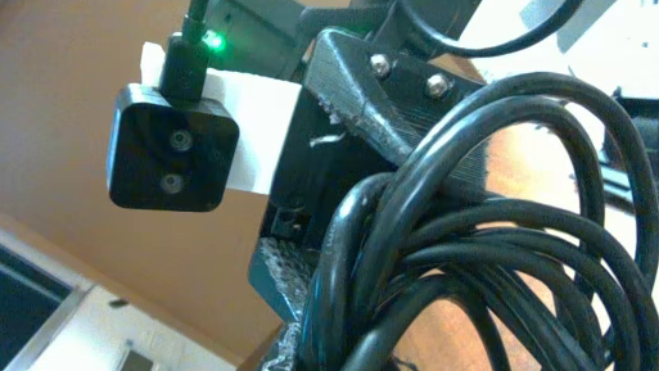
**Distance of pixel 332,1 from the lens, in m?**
0.773 m.

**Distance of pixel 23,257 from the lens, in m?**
0.863 m.

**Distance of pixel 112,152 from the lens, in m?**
0.149 m.

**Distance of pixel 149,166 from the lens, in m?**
0.155 m.

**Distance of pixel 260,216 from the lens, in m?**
0.888 m.

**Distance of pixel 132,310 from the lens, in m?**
0.893 m.

